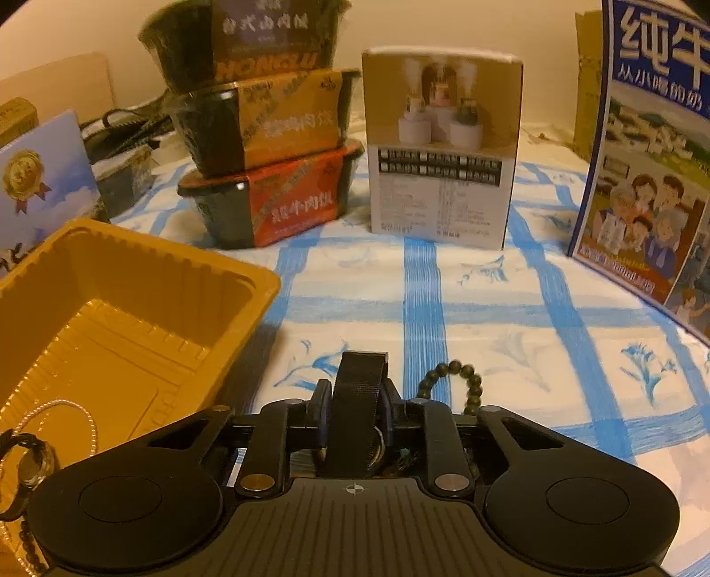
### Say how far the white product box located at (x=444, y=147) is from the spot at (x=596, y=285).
Approximately 0.187 m.

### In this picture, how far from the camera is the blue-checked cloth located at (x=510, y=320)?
Approximately 0.223 m.

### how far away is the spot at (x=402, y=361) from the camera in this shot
Approximately 0.203 m.

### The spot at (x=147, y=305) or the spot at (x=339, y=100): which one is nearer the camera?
The spot at (x=147, y=305).

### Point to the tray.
(x=133, y=284)

